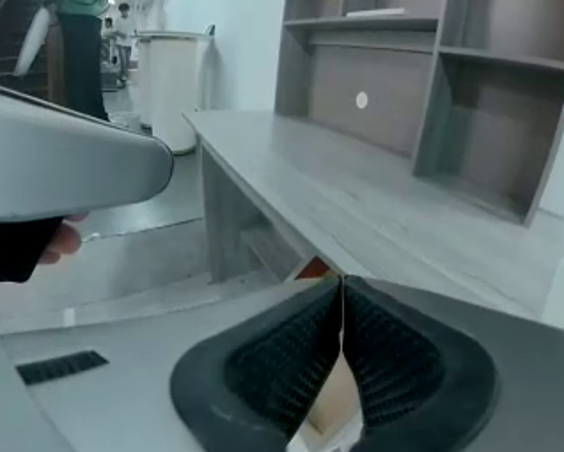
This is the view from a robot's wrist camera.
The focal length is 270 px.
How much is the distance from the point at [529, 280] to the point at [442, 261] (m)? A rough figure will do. approximately 0.11 m
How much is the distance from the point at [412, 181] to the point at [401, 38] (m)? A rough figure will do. approximately 0.39 m
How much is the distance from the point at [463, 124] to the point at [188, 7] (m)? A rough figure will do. approximately 2.93 m
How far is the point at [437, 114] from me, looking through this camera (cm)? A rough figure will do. approximately 46 cm
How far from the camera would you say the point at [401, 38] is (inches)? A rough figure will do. approximately 20 in
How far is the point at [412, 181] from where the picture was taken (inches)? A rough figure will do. approximately 19 in
